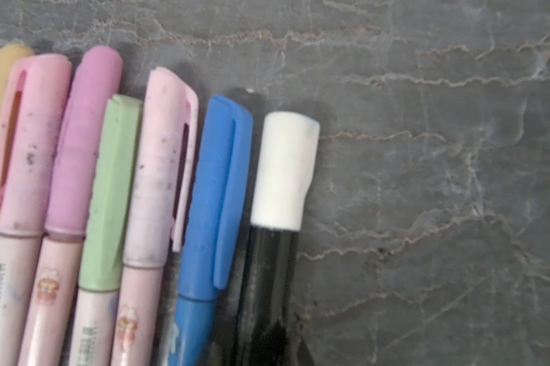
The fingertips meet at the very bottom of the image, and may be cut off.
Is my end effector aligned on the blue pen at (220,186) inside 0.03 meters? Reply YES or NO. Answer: NO
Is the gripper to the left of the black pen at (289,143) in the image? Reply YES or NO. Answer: YES
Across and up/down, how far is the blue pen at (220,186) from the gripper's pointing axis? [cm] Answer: The gripper should go 0.9 centimeters left and 4.4 centimeters up.
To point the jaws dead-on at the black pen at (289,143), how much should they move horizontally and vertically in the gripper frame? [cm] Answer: You'd move 1.1 centimeters right and 5.5 centimeters up.
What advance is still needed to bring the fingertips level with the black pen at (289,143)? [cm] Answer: 2.4 centimeters along the approach axis.
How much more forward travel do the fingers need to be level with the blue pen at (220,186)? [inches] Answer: Around 0.8 inches forward.
